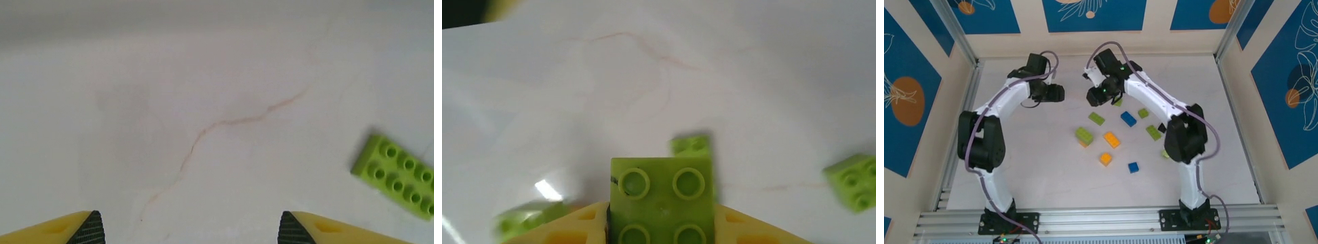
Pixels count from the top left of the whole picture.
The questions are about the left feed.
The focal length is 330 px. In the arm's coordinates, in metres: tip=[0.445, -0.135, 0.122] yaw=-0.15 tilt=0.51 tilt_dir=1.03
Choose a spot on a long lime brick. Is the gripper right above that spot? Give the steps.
Long lime brick: pixel (401, 177)
Where the gripper would land: (154, 168)
Error right in the picture ≈ 0.160 m
Error up in the picture ≈ -0.011 m
Picture right, in the arm's axes = (cos(yaw), sin(yaw)) = (cos(-0.15), sin(-0.15)) = (0.989, -0.149)
Picture up, in the arm's axes = (-sin(yaw), cos(yaw)) = (0.149, 0.989)
Move = error right × picture right + error up × picture up = 0.160 × (0.989, -0.149) + (-0.011) × (0.149, 0.989) = (0.157, -0.035) m
New position = tip + move = (0.445, -0.135) + (0.157, -0.035) = (0.602, -0.170) m
Length of the move = √(0.157² + (-0.035)²) = 0.161 m
Lined up (within 0.02 m)? 0.161 ≥ 0.02, so no
